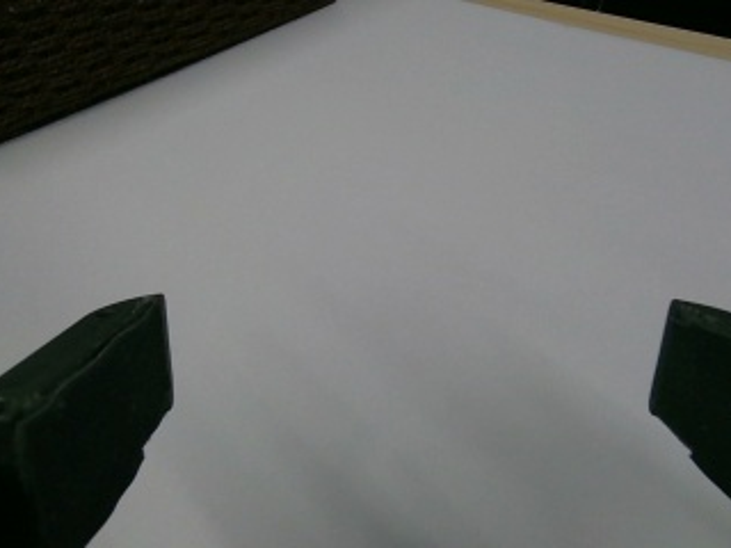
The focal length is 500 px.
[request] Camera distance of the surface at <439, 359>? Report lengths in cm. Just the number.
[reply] 19.6
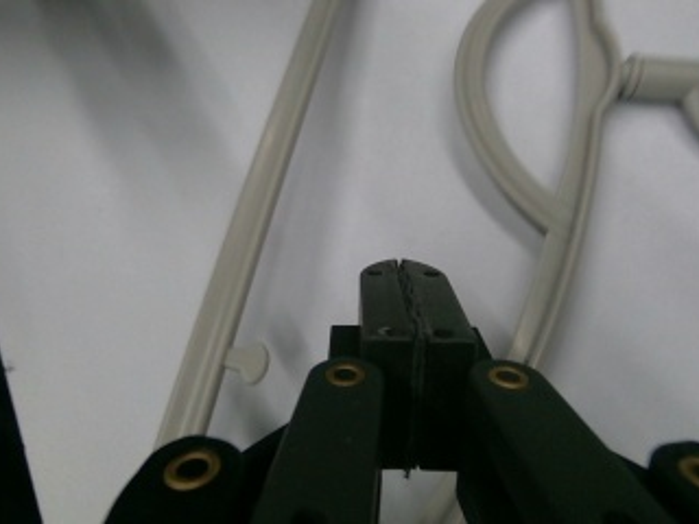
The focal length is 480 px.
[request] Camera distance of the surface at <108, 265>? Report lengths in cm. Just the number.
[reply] 16.5
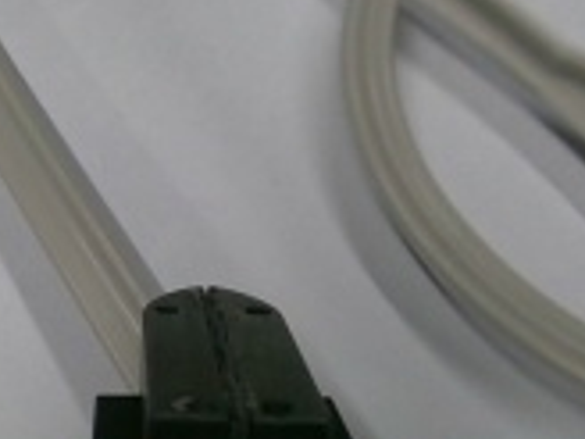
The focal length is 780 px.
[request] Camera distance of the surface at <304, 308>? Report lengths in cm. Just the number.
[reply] 14.2
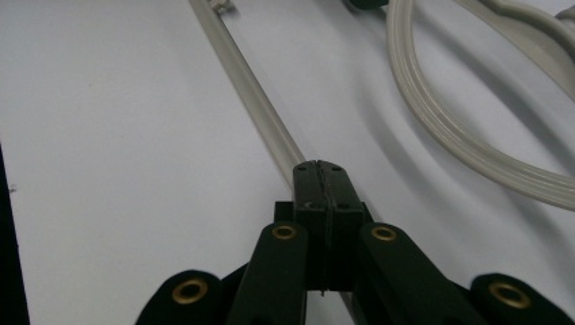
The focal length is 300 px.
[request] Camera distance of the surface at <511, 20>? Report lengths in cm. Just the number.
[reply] 13.9
